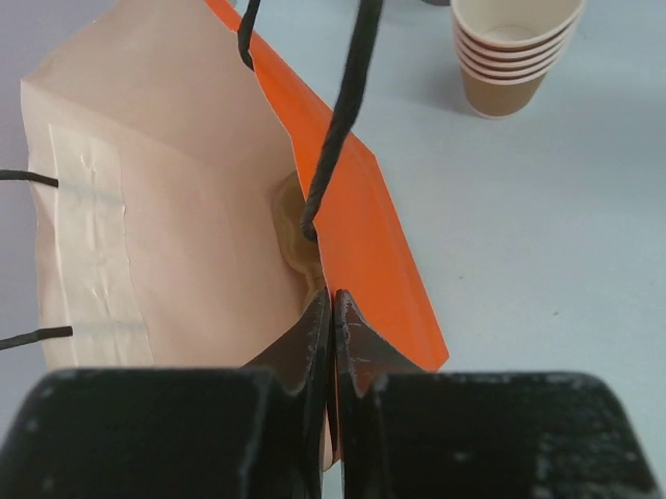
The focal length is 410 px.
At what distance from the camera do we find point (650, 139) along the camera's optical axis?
0.359m

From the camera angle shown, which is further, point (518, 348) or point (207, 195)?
point (518, 348)

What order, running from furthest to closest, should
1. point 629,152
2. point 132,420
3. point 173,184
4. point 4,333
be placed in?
point 4,333 > point 629,152 > point 173,184 > point 132,420

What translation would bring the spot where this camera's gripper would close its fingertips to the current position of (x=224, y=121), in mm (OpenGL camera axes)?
(-76, 109, -130)

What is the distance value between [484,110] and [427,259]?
154 mm

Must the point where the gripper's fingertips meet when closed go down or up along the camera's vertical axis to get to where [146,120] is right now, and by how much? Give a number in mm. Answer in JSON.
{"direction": "up", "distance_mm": 104}

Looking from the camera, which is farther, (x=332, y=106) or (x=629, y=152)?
(x=332, y=106)

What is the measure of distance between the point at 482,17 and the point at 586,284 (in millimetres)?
245

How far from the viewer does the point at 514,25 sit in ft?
1.110

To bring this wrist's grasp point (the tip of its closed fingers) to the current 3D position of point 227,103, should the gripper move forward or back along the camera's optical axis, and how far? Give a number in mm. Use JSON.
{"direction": "forward", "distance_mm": 113}

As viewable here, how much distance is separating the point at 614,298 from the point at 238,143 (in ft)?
1.118

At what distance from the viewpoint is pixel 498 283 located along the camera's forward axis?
0.376m

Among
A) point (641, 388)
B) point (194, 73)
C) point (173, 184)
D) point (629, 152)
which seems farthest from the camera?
point (629, 152)

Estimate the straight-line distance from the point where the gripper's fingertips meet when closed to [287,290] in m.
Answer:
0.219

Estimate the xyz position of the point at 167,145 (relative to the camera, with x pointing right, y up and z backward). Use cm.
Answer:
(-12.0, 7.6, -28.6)

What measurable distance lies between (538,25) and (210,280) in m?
0.330

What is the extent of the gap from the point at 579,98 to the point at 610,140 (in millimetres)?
50

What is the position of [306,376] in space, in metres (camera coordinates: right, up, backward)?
(-0.005, -0.022, -0.073)

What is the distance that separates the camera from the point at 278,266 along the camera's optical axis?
364 mm

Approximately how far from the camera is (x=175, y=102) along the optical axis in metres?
0.254

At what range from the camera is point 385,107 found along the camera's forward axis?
0.432 meters

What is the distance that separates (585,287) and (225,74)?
1.107 ft

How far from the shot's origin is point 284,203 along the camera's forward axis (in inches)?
14.99

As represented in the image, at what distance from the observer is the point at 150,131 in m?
0.273

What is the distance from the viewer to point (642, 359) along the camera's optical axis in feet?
1.106

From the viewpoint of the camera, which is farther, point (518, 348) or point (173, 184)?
point (518, 348)

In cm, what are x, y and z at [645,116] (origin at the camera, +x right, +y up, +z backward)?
(27.9, 12.3, -36.3)
